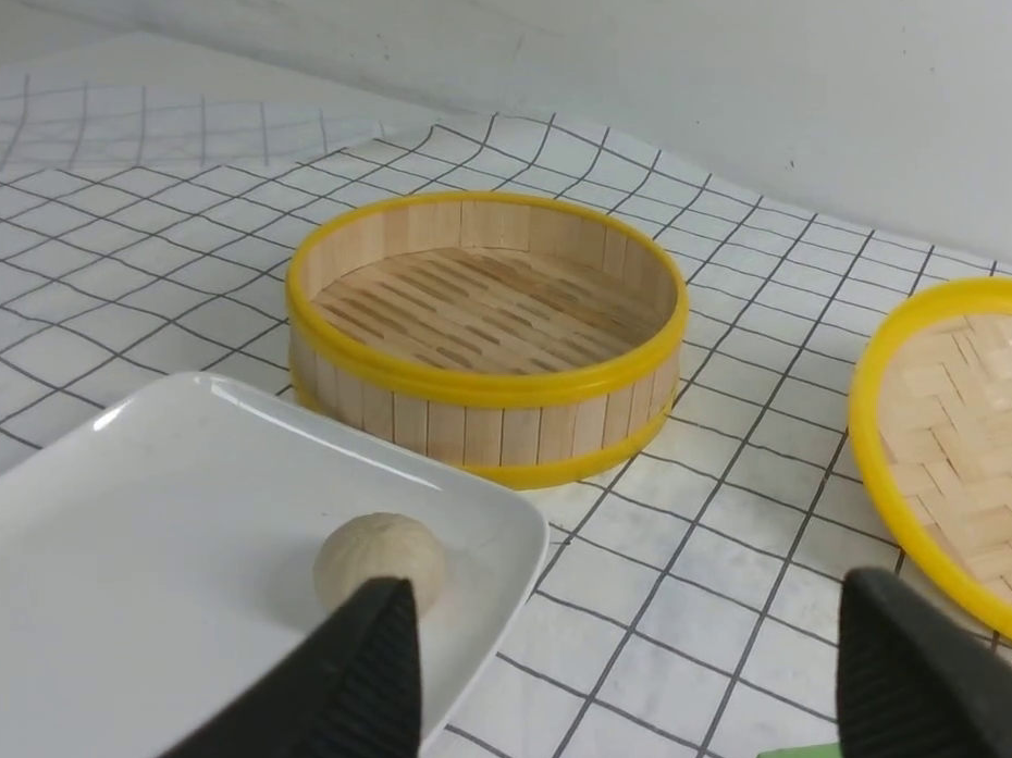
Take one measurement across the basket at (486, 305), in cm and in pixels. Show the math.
Physical size ≈ 20.8 cm
Edges: (288, 295), (678, 373)
Size in pixels = √((678 - 288)² + (373 - 295)²) = 398 px
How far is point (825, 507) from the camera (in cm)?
50.7
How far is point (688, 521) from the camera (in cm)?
49.0
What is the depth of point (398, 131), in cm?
88.8
